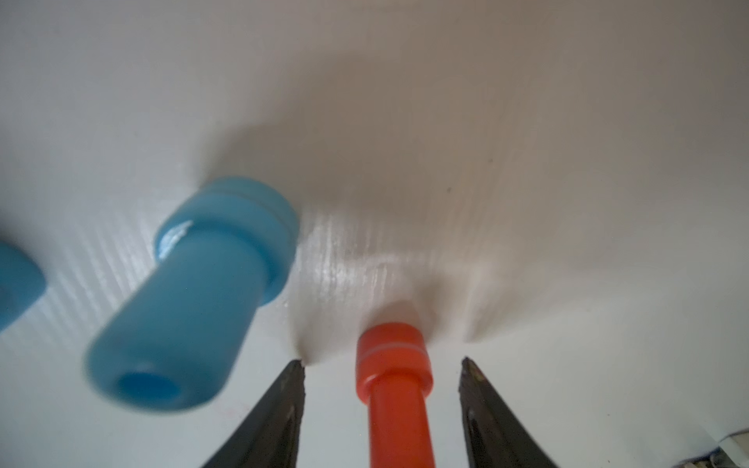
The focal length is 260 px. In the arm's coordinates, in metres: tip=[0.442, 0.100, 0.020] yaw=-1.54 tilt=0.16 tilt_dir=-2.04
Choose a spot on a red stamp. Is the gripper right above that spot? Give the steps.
Red stamp: pixel (391, 356)
Where the gripper would land: (379, 357)
Offset right in the picture ≈ 0.002 m
Offset up in the picture ≈ 0.019 m
Picture right, in the arm's axes = (cos(yaw), sin(yaw)) = (cos(-1.54), sin(-1.54)) = (0.031, -1.000)
Picture up, in the arm's axes = (-sin(yaw), cos(yaw)) = (1.000, 0.031)
Move = offset right · picture right + offset up · picture up = 0.002 · (0.031, -1.000) + 0.019 · (1.000, 0.031) = (0.019, -0.001) m
Target = tip + move = (0.442, 0.100) + (0.019, -0.001) = (0.461, 0.099) m
Length of the move = √(0.019² + (-0.001)²) = 0.019 m
Lined up (within 0.02 m)? 0.019 < 0.02, so yes
